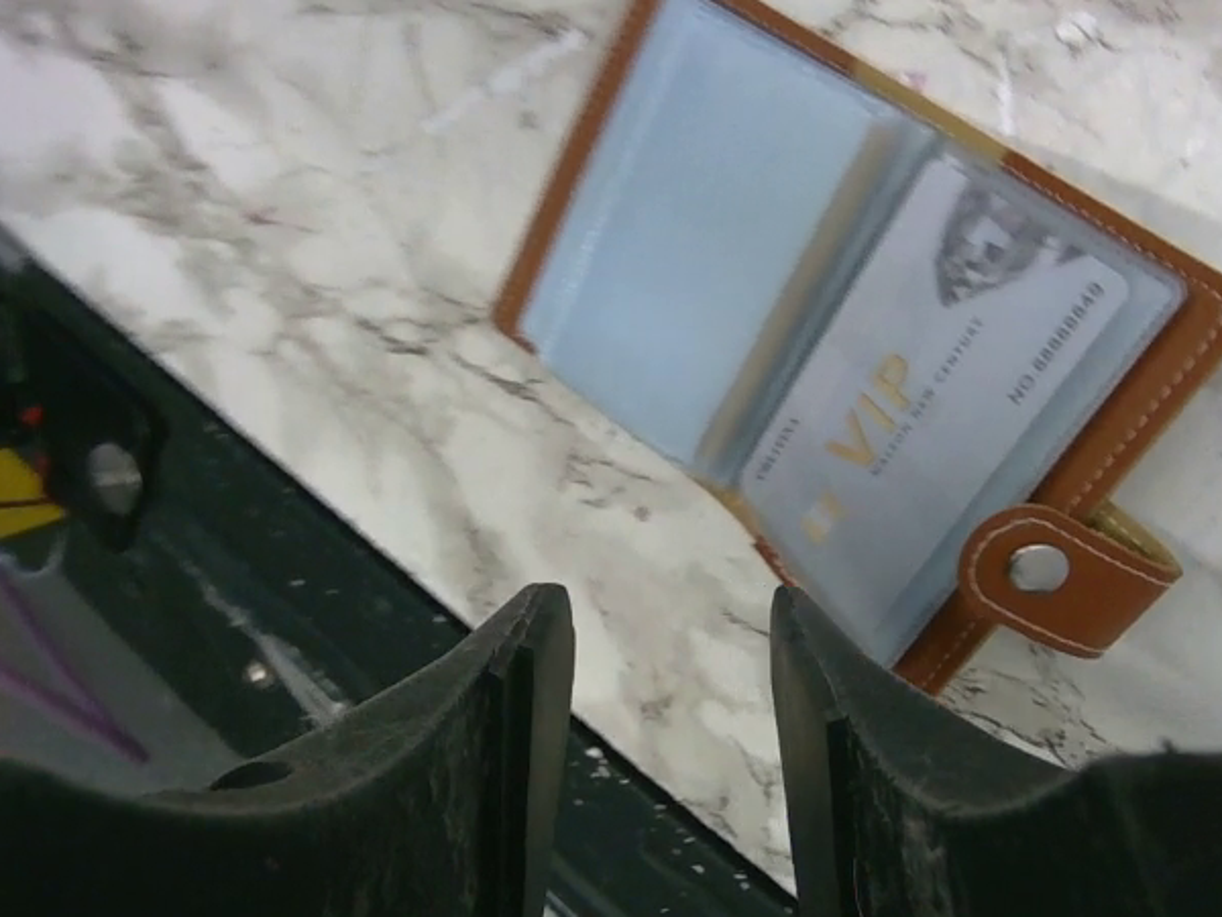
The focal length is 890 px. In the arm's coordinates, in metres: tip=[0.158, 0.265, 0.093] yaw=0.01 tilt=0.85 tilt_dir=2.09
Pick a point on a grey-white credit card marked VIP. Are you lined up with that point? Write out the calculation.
Grey-white credit card marked VIP: pixel (1003, 310)
Spot straight below the gripper: (806, 541)
Gap right in the picture ≈ 0.041 m
Gap up in the picture ≈ 0.049 m
Picture right, in the arm's axes = (cos(yaw), sin(yaw)) = (cos(0.01), sin(0.01)) = (1.000, 0.010)
Picture up, in the arm's axes = (-sin(yaw), cos(yaw)) = (-0.010, 1.000)
Move = gap right × picture right + gap up × picture up = 0.041 × (1.000, 0.010) + 0.049 × (-0.010, 1.000) = (0.041, 0.049) m
Goal = tip + move = (0.158, 0.265) + (0.041, 0.049) = (0.199, 0.314) m
Length of the move = √(0.041² + 0.049²) = 0.064 m
Lined up (within 0.02 m)? 0.064 ≥ 0.02, so no
